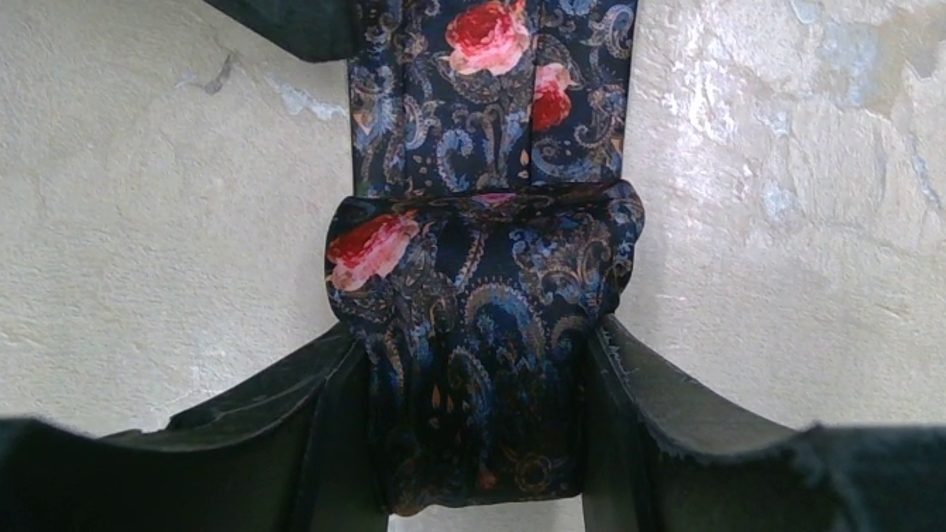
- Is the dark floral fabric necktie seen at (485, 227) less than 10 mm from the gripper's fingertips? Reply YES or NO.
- NO
